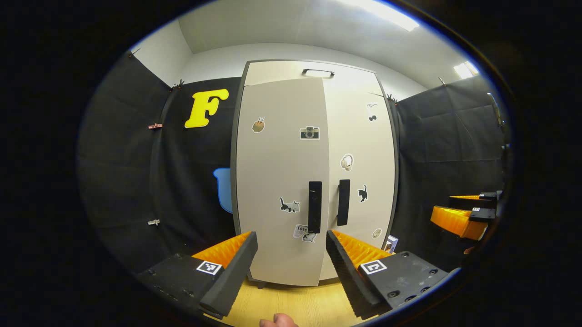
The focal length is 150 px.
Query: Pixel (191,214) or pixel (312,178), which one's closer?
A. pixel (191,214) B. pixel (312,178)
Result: B.
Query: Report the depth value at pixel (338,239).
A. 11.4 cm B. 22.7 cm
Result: A.
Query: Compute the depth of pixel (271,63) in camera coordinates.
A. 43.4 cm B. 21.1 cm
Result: A.
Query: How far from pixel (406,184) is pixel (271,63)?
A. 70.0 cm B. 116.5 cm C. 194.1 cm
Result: B.
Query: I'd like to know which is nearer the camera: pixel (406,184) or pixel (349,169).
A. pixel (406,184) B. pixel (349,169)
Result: B.
